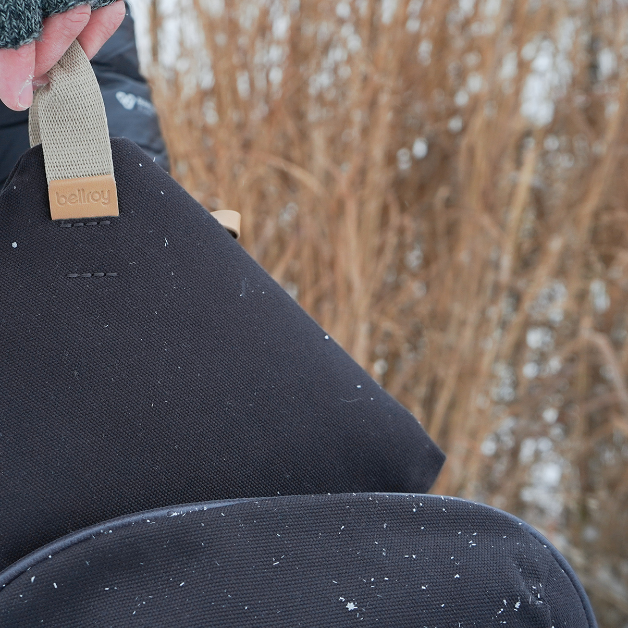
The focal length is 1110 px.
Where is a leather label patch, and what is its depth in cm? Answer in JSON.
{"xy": [83, 197], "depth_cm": 47.3}
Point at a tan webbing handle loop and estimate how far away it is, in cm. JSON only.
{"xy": [74, 140], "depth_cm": 47.8}
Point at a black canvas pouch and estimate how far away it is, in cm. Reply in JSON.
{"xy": [112, 369], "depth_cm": 46.7}
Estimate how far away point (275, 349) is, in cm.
48.8
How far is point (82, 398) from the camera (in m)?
0.47
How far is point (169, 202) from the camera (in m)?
0.49
